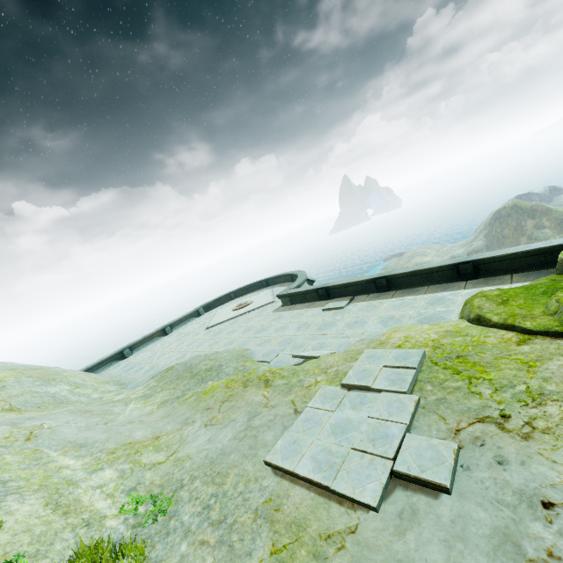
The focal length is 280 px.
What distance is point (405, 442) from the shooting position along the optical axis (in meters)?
4.79

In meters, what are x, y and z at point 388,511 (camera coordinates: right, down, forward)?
(1.52, 3.28, 4.01)

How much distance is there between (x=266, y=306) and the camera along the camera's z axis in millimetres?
21125

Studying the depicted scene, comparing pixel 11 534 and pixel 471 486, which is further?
pixel 11 534

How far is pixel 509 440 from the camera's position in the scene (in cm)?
430

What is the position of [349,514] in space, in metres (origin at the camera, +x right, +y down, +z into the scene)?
(1.01, 3.44, 4.16)

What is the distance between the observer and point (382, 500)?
4.12 metres

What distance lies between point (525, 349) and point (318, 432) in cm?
471

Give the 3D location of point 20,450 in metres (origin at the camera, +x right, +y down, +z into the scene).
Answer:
(-6.71, 4.36, 7.25)

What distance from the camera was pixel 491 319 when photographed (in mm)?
7199

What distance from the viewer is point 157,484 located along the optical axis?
6.15 meters

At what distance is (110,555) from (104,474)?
226 cm

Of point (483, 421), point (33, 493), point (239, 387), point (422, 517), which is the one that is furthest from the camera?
point (239, 387)

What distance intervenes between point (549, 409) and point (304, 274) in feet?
60.0

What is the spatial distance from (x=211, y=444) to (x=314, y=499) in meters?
3.28

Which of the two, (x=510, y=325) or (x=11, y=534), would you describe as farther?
(x=510, y=325)

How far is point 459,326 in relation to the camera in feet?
25.4

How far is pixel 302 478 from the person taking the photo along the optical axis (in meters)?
4.94

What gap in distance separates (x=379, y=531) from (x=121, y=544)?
4.28 metres

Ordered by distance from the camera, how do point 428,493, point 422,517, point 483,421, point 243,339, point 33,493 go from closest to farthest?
1. point 422,517
2. point 428,493
3. point 483,421
4. point 33,493
5. point 243,339

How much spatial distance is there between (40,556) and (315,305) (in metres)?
13.8

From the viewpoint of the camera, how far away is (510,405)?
483cm

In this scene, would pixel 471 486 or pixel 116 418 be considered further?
pixel 116 418
